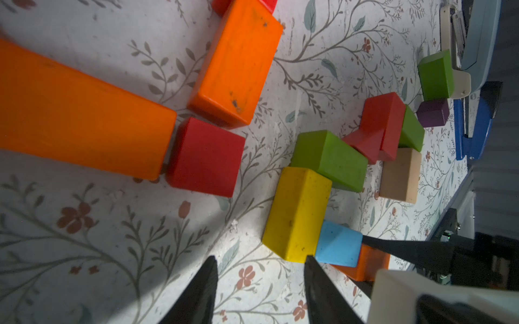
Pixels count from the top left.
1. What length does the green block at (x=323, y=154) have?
2.6 inches
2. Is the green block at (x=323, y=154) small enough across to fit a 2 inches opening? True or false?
true
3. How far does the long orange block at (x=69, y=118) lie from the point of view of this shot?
2.4 inches
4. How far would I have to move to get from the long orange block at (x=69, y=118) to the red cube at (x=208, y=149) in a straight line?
1.8 inches
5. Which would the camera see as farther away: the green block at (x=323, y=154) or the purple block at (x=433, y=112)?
the purple block
